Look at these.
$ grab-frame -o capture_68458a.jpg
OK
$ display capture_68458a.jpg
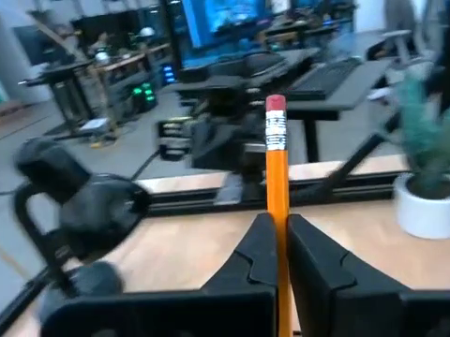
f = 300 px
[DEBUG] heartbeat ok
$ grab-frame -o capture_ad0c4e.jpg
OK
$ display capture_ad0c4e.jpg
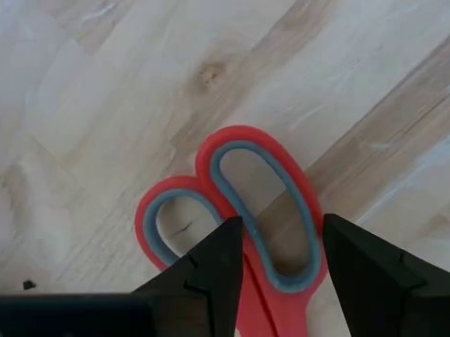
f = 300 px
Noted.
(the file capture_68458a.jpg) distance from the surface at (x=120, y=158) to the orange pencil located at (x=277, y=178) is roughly 363 cm
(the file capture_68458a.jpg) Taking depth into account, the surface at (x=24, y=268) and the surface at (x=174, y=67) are 181 cm apart.
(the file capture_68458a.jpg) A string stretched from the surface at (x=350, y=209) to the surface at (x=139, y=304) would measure 58 cm.
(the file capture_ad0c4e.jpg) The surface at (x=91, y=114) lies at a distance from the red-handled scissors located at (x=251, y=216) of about 8 cm.
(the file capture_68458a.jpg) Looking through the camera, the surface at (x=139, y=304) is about 4 cm away.
